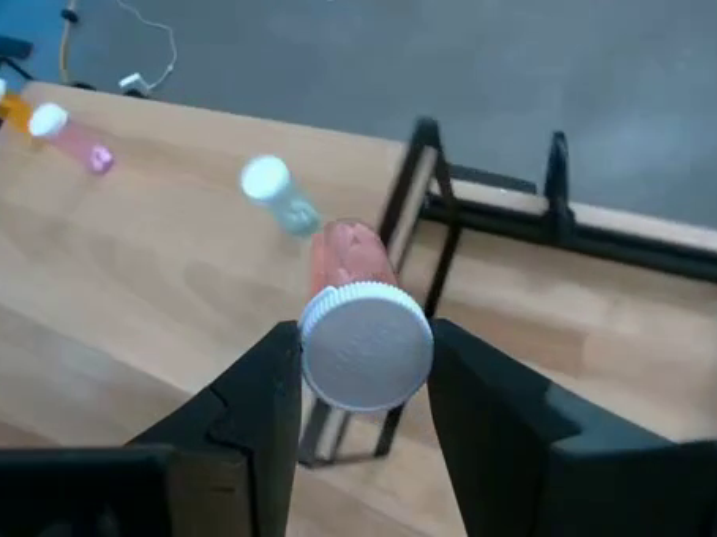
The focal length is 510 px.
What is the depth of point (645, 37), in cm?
134.6
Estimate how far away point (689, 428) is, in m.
0.355
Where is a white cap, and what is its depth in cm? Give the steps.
Position in the image: (365, 329)
Opposite edges: (365, 283), (365, 411)
Apparent span = 411 - 283 = 128 px
Actual span ≈ 2.6 cm
Distance from the camera = focal length * actual span / apparent span = 510 * 2.6 / 128 = 10.4 cm
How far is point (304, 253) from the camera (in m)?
0.327
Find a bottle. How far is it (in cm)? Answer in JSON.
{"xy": [70, 135], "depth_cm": 37.4}
